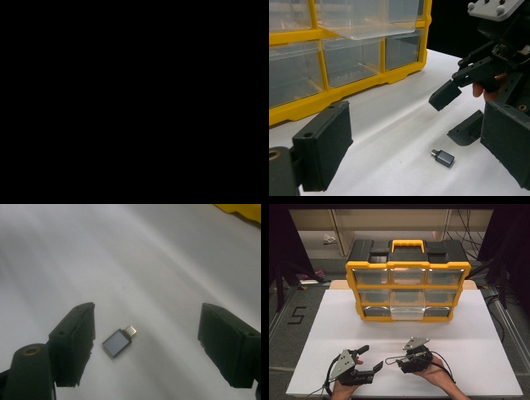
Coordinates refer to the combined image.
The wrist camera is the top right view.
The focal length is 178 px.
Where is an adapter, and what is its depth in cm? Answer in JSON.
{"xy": [442, 157], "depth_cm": 20.8}
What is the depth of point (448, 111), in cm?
30.8
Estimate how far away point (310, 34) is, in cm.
23.1
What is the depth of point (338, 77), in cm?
29.9
